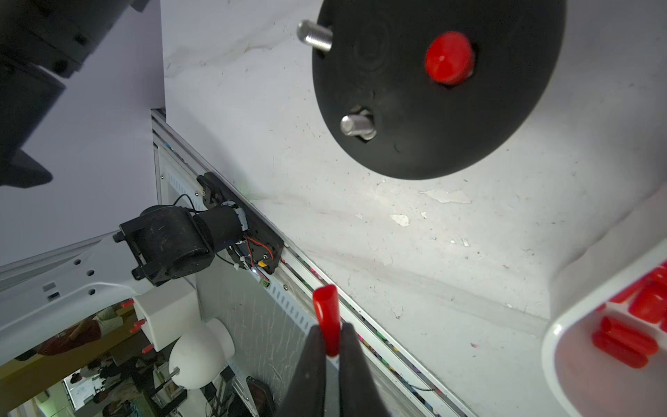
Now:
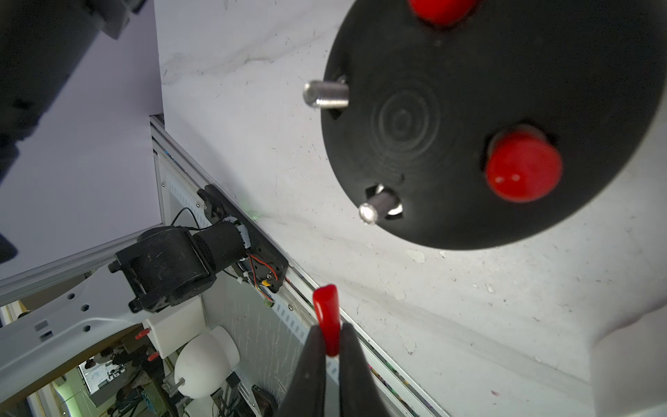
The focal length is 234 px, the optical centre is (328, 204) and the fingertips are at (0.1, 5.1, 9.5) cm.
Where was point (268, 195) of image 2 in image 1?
[265, 177]
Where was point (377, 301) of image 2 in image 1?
[367, 269]
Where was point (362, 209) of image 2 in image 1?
[343, 119]
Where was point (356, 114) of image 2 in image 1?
[337, 49]
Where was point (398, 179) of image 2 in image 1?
[371, 96]
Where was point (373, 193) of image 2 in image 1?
[352, 113]
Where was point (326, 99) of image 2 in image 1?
[315, 38]
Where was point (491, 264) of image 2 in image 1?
[465, 219]
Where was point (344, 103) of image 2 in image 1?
[328, 46]
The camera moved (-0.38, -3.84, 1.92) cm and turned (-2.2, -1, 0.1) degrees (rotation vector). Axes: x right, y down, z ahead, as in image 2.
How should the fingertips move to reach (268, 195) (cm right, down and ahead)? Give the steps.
Same point in image 1: (265, 177)
Lens distortion: small
Without the rotation = (265, 177) rotated by (2.2, 1, -0.1) degrees = (269, 168)
Parallax in y = 168 - 195 = -27 px
Pixels from centre = 168 - 204 = -36 px
Depth = (focal length * move down - pixels from centre * move ahead) / parallax = (234 * (-3.84) - (-36) * 1.92) / (-27) = (-898.56 - (-69.12)) / (-27) = -829.44 / (-27) = 30.7 cm
Right of the camera = (x - centre x) * depth / focal length = (268 - 328) * 30.7 / 234 = -7.9 cm
Down from the camera = (y - centre y) * depth / focal length = (195 - 204) * 30.7 / 234 = -1.2 cm
Offset = (right, down, depth) - fingertips = (-7.9, -1.2, 30.7) - (0.1, 5.1, 9.5) = (-8.0, -6.3, 21.2) cm
Would the fingertips close on that exact spot? no
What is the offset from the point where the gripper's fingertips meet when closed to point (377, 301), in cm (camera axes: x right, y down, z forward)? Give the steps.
Same point in image 1: (367, 269)
Lens distortion: small
Without the rotation = (367, 269) rotated by (2.2, 1, -0.1) degrees = (371, 260)
Parallax in y = 260 - 301 = -41 px
Pixels from centre = 260 - 204 = 56 px
Depth = (focal length * move down - pixels from centre * move ahead) / parallax = (234 * (-3.84) - 56 * 1.92) / (-41) = (-898.56 - 107.52) / (-41) = -1006.08 / (-41) = 24.5 cm
Right of the camera: about 5.1 cm
Down from the camera: about 9.5 cm
Offset = (right, down, depth) - fingertips = (5.1, 9.5, 24.5) - (0.1, 5.1, 9.5) = (5.0, 4.4, 15.0) cm
Would the fingertips close on that exact spot? no
